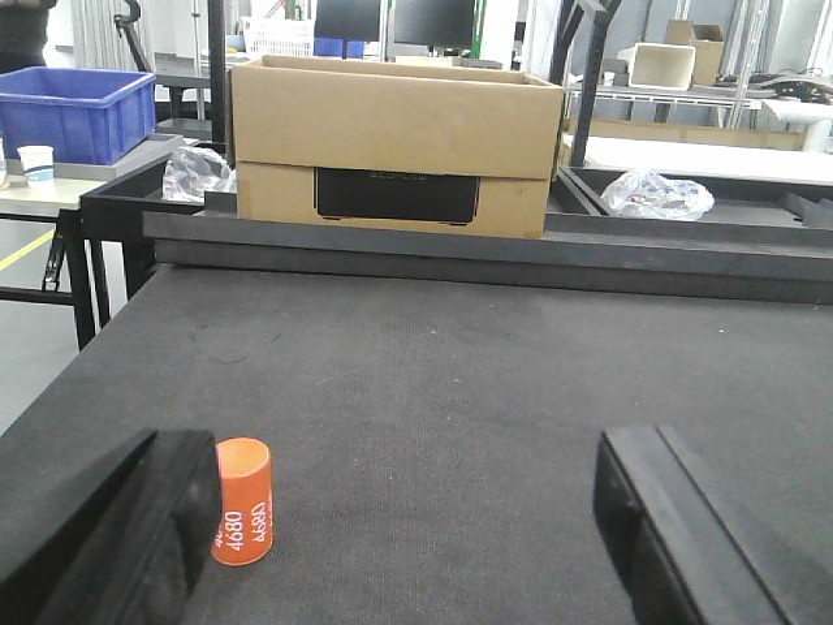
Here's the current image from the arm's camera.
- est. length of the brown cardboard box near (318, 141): 44.9 cm
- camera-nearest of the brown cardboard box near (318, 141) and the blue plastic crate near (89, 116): the brown cardboard box
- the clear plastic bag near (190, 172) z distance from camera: 138.5 cm
